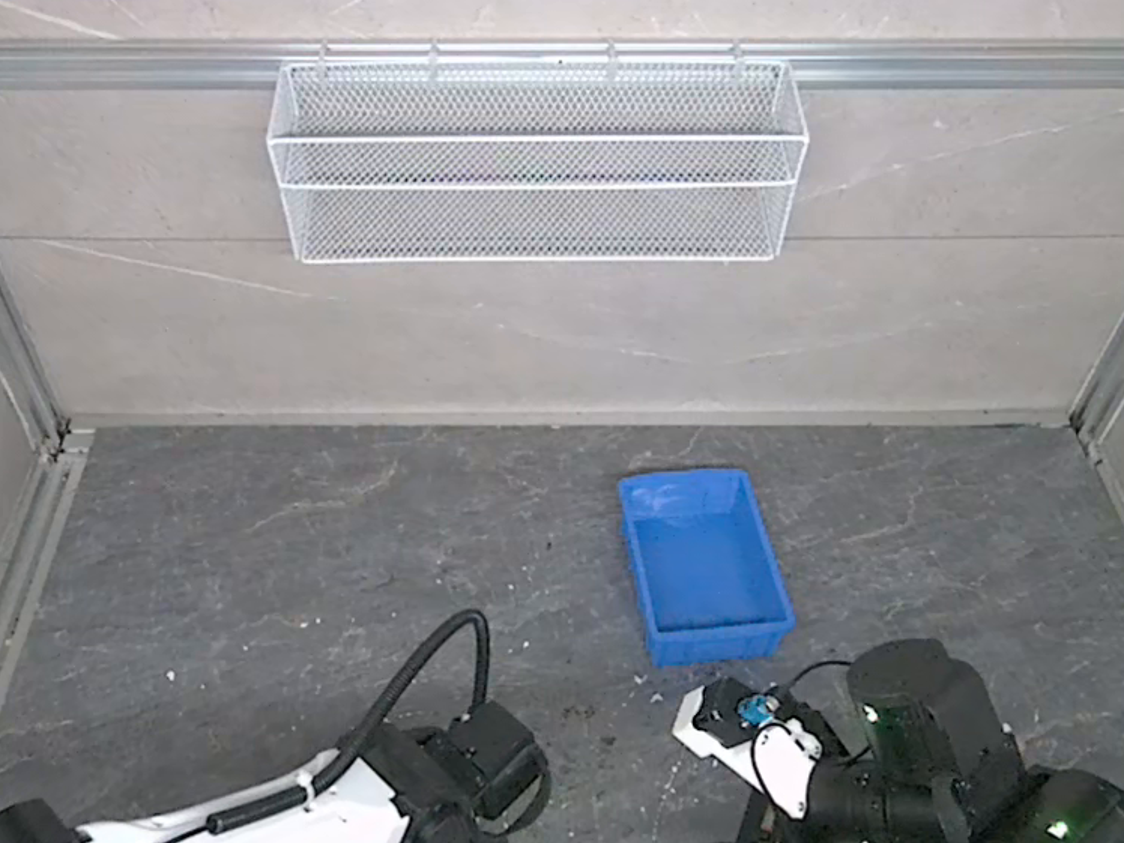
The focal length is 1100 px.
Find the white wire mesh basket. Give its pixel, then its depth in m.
(697, 169), 0.905 m
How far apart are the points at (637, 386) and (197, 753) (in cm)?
61.3
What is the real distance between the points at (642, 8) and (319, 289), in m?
0.429
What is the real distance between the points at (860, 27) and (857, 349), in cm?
36.5
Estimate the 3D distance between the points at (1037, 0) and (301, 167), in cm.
62.9
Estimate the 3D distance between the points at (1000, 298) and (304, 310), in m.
0.736
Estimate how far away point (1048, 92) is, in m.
0.973
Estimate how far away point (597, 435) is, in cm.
122.5
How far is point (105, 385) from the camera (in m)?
1.227
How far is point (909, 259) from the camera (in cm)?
110.7
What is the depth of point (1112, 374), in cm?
120.5
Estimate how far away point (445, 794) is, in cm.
62.6
